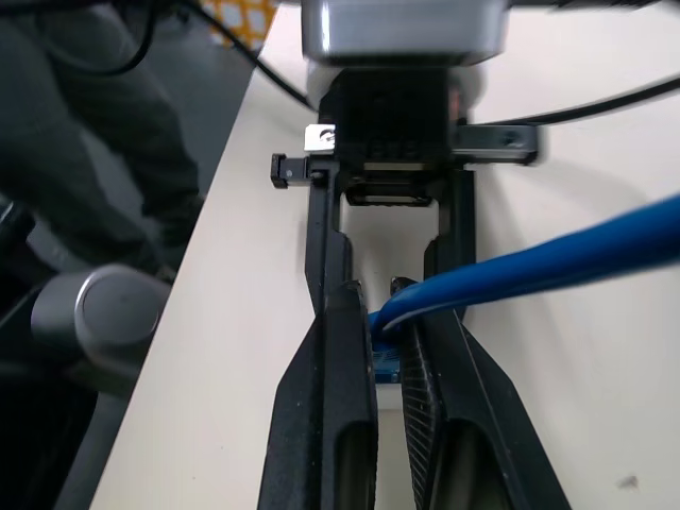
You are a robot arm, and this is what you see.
The distance from the camera to the spot at <521, 367> is 0.147 m.
The picture puts the spot at <135, 153> at a depth of 0.838 m.
The picture puts the spot at <238, 138> at a depth of 0.242 m.
Between the spot at <442, 165> and the spot at <558, 325>, the one more in the foreground is the spot at <442, 165>.
A straight line from the spot at <442, 165> to the spot at <558, 325> would be 0.080 m long.
In the depth comparison of the spot at <463, 23> and the spot at <189, 283>, the closer one is the spot at <463, 23>.
